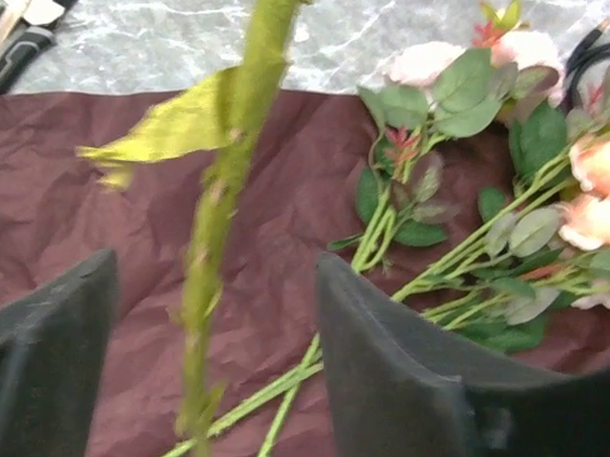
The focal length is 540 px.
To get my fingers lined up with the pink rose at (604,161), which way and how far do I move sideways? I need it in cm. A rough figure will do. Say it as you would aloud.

twenty-five centimetres right

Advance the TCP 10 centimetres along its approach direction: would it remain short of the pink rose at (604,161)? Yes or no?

yes

